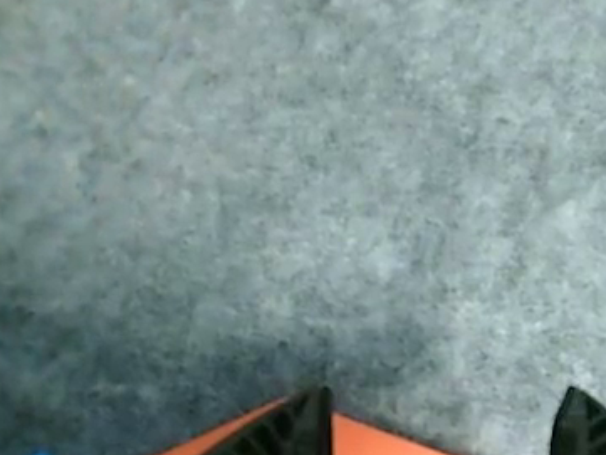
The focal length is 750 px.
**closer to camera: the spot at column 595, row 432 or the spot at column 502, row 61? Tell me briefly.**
It looks like the spot at column 595, row 432 is nearer.

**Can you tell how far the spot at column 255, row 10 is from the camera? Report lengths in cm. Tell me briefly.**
Depth: 16 cm.

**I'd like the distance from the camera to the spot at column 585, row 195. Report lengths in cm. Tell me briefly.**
The camera is 16 cm from the spot at column 585, row 195.

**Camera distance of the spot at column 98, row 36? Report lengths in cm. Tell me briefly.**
Its depth is about 15 cm.

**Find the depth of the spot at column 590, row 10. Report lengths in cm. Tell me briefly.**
I'd estimate 17 cm.

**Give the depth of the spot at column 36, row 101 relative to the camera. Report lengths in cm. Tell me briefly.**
Roughly 15 cm.

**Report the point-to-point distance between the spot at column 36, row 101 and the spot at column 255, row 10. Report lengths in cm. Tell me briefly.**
That's roughly 5 cm.

